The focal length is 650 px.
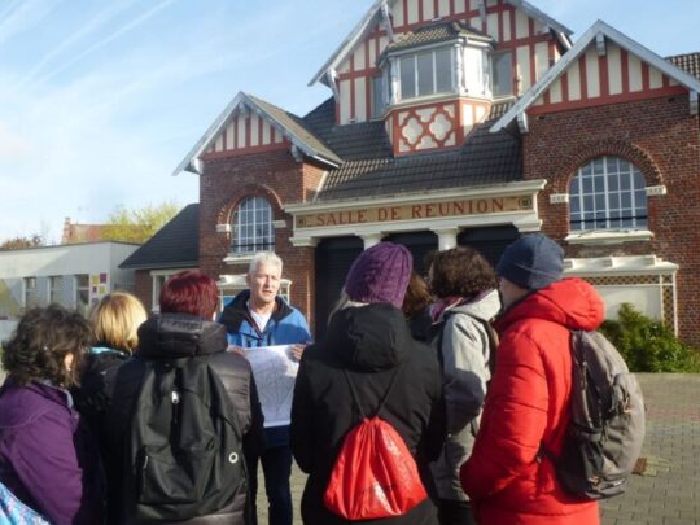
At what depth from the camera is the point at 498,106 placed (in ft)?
59.1

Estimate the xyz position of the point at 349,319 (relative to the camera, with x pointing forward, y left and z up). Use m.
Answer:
(2.50, 0.00, -0.22)

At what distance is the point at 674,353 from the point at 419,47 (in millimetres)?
9894

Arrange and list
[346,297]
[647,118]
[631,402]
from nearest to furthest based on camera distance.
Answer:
[631,402] → [346,297] → [647,118]

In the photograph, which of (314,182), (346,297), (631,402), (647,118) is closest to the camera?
(631,402)

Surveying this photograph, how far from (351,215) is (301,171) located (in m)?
2.00

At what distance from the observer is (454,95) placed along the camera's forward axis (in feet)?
56.5

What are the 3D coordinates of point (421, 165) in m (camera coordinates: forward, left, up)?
(17.37, -1.91, 2.60)

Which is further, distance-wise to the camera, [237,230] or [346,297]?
[237,230]

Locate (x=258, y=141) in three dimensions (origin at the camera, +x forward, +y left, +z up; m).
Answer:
(18.45, 2.63, 3.46)

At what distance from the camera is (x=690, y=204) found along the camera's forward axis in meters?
14.0

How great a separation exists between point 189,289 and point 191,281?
0.18 ft

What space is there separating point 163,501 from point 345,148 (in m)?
17.3

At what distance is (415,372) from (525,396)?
16.4 inches

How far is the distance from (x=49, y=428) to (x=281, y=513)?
5.95ft

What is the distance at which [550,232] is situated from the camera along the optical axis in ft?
49.2

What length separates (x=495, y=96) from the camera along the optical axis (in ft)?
59.9

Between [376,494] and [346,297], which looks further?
[346,297]

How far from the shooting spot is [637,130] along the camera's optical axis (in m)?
14.5

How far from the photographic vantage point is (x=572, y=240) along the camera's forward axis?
48.4 feet

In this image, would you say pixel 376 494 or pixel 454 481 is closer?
pixel 376 494

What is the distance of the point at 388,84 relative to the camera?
728 inches

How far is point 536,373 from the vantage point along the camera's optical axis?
2407 mm
